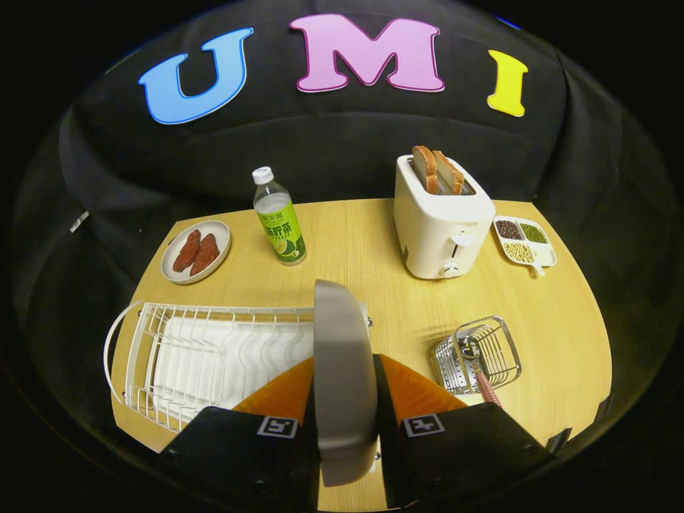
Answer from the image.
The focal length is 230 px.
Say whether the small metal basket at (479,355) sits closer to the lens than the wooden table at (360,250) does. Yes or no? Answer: Yes.
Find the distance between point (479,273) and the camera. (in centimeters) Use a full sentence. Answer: The z-distance from the camera to point (479,273) is 39.1 centimeters.
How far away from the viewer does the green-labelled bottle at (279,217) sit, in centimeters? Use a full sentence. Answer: The distance from the camera to the green-labelled bottle at (279,217) is 35.6 centimeters.
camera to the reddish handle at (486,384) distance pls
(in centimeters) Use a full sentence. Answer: Seen from the camera, the reddish handle at (486,384) lies at a depth of 16.5 centimeters.
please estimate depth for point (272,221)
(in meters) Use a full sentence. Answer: Point (272,221) appears at a camera distance of 0.357 meters.
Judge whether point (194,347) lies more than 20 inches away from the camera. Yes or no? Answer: No.
